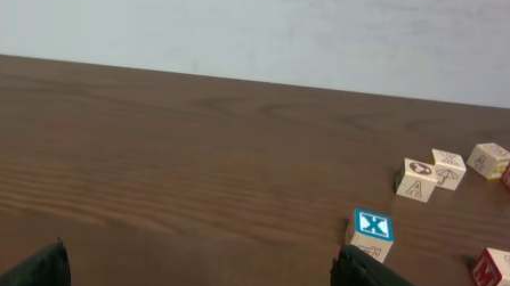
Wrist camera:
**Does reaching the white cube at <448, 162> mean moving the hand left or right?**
right

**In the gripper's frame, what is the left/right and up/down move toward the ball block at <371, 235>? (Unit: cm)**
13.4 right / 12.9 down

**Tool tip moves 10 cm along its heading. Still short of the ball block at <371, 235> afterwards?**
yes

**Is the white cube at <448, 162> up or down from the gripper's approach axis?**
down

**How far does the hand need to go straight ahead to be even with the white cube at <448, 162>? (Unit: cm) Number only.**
26.7

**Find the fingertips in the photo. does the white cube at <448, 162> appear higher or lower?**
higher

